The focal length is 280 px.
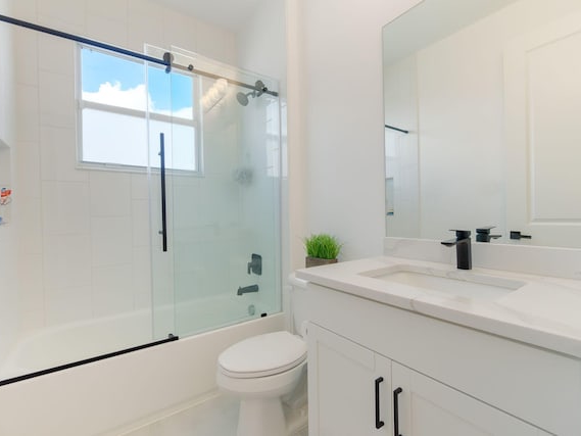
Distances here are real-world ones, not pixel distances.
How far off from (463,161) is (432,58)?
52 centimetres

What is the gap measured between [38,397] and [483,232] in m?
2.03

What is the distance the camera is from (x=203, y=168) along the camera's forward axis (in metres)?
1.89

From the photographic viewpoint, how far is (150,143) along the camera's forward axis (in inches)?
68.8

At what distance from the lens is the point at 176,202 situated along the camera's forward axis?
5.84ft

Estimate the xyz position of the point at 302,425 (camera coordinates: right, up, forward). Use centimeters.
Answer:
(6, -106, 142)

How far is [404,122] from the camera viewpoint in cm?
136

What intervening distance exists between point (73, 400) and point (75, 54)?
2.22m

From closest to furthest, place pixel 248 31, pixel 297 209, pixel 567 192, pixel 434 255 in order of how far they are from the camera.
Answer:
pixel 567 192
pixel 434 255
pixel 297 209
pixel 248 31

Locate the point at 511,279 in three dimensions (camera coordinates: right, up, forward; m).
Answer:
(0.70, -0.19, 0.87)

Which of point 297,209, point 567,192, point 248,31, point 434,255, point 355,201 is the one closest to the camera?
point 567,192

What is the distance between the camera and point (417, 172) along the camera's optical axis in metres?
1.33

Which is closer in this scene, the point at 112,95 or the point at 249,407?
the point at 249,407

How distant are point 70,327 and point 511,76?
2.83 metres

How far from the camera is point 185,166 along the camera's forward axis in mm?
1829

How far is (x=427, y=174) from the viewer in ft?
4.23

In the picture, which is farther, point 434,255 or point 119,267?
point 119,267

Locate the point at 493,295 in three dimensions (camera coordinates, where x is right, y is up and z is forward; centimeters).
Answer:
(66, -25, 88)

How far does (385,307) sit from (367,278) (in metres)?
0.16

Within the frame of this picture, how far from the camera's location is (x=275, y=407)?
1300mm

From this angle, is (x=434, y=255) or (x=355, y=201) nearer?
(x=434, y=255)

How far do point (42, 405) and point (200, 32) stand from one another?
2822mm

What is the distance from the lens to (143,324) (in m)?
2.19
